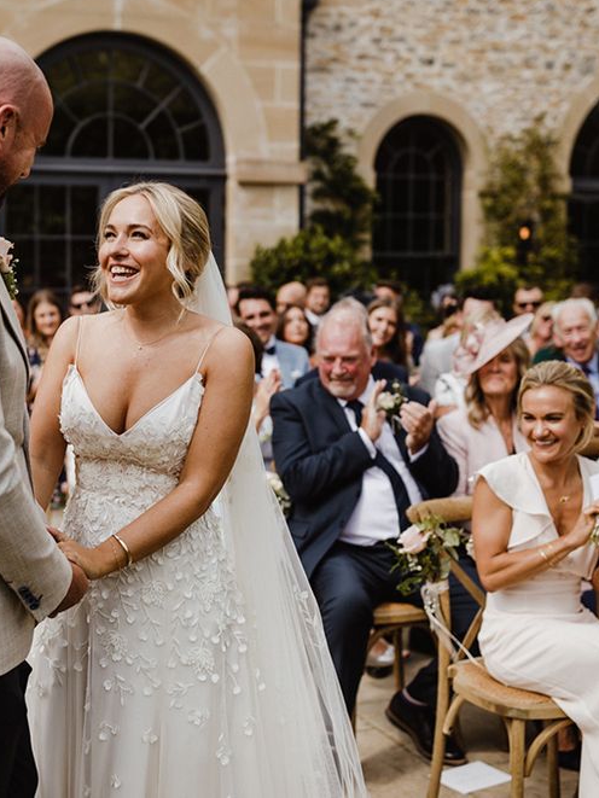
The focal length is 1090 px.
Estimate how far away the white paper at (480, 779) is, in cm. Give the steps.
Edges: (442, 785), (502, 770)
Physical size ≈ 23.3 cm
Size in the image = √((502 - 442)² + (785 - 770)²) = 62 px
Distance = focal length · physical size / size in the image = 1090 · 23.3 / 62 = 409.6 cm
